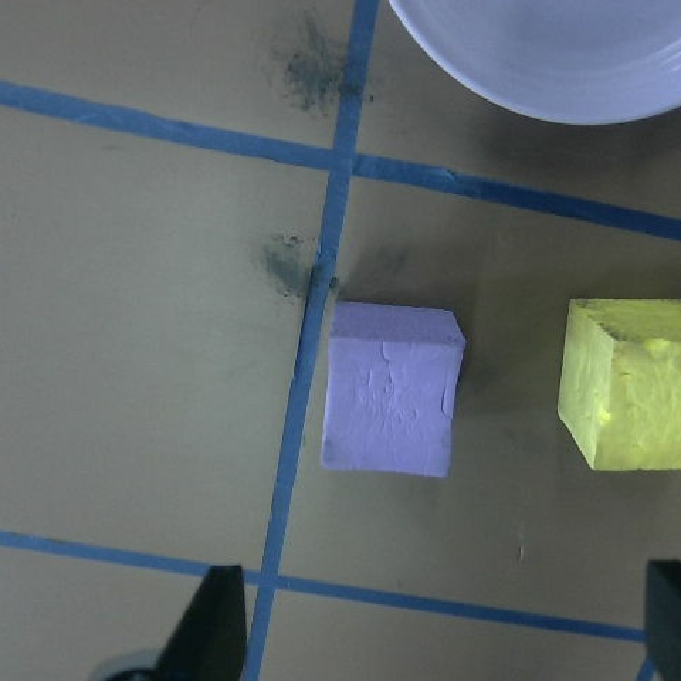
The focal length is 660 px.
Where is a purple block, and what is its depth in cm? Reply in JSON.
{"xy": [395, 358], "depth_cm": 27.2}
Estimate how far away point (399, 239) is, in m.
0.315
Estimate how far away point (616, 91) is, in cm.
28.2
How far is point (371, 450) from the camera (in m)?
0.285
